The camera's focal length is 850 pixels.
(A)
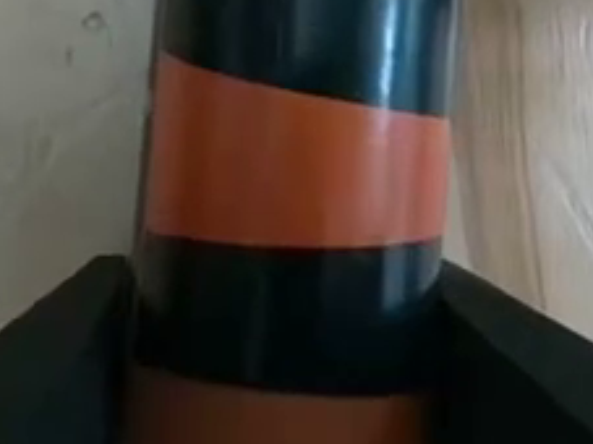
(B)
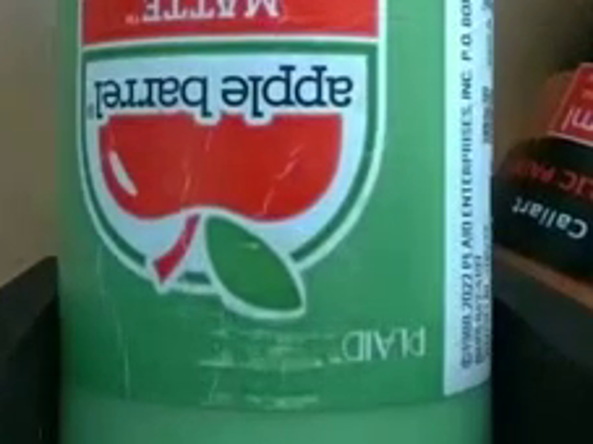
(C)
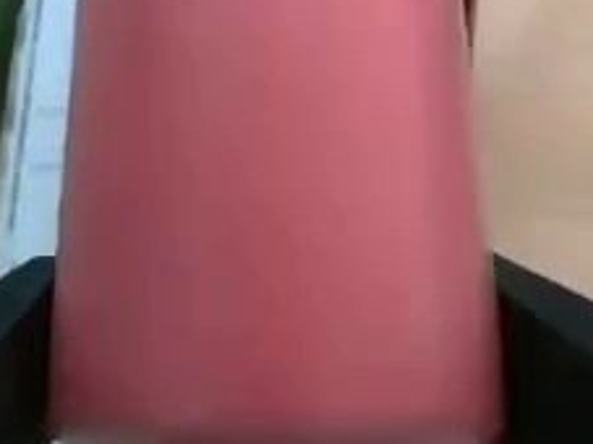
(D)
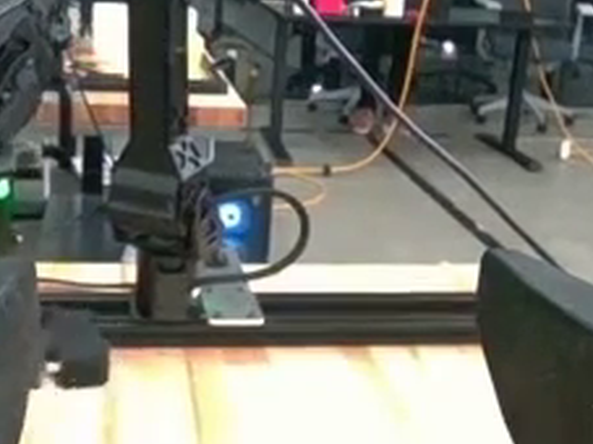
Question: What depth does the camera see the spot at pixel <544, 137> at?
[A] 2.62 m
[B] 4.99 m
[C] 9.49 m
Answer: [B] 4.99 m

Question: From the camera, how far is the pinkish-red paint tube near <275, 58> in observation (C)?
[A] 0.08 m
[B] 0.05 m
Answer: [A] 0.08 m

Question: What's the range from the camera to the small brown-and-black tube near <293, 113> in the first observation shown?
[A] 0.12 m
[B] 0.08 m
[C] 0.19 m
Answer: [B] 0.08 m

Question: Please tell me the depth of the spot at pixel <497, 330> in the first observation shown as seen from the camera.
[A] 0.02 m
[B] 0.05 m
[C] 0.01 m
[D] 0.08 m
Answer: [D] 0.08 m

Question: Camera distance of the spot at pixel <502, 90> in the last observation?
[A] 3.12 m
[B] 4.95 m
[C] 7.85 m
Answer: [B] 4.95 m

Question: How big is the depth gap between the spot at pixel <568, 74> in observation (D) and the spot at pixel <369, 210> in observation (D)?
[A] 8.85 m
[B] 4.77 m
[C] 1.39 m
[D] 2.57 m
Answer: [C] 1.39 m

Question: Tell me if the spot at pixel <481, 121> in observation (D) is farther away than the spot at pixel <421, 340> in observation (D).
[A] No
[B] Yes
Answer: [B] Yes

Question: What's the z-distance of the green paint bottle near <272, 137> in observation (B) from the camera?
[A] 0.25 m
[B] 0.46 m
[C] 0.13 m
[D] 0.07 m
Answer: [D] 0.07 m

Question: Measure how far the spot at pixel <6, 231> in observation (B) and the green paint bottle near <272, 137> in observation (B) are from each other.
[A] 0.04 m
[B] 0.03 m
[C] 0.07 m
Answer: [C] 0.07 m

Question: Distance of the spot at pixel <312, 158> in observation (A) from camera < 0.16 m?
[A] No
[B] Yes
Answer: [B] Yes

